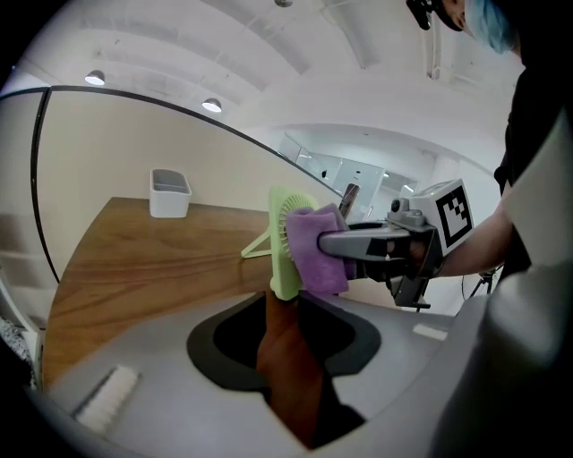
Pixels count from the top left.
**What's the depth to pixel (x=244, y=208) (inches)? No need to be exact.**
Pixel (x=244, y=208) sits about 22 inches away.

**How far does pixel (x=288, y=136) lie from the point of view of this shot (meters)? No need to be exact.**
Close to 3.64 meters.

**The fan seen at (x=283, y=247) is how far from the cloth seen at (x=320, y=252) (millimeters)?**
My estimate is 47 millimeters.

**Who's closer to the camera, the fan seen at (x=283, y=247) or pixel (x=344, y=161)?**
Pretty sure it's the fan seen at (x=283, y=247).

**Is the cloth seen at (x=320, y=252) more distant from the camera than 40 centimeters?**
no

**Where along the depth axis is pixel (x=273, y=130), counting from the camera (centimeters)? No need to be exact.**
Maybe 315 centimeters.

